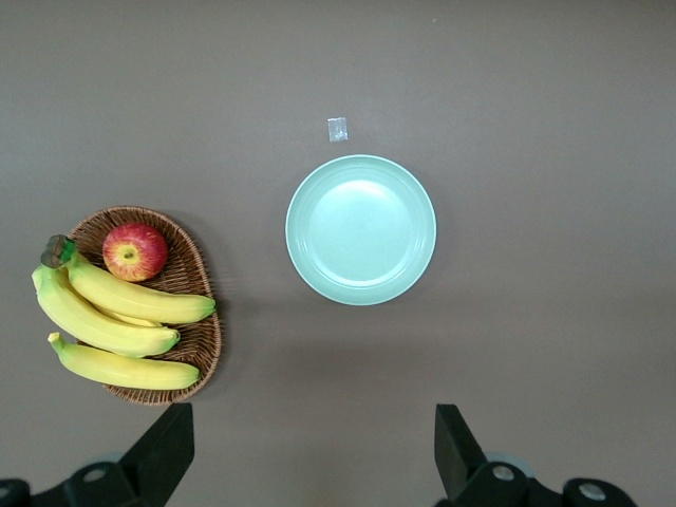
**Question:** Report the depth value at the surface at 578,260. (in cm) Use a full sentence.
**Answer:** The surface at 578,260 lies at roughly 55.6 cm from the camera.

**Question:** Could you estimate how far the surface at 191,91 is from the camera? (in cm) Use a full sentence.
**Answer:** As far as I can tell, the surface at 191,91 is 54.7 cm from the camera.

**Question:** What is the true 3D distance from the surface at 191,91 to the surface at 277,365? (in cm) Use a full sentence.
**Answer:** The segment joining the surface at 191,91 and the surface at 277,365 has a length of 39.7 cm.

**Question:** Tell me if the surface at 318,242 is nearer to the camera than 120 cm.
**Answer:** Yes.

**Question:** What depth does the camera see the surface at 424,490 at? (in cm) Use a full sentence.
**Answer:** The surface at 424,490 is at a depth of 60.4 cm.

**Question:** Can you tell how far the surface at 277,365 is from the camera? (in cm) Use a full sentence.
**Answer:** The surface at 277,365 lies at roughly 58.9 cm from the camera.

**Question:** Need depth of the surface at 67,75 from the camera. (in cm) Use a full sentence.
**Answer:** The image puts the surface at 67,75 at a depth of 54.9 cm.

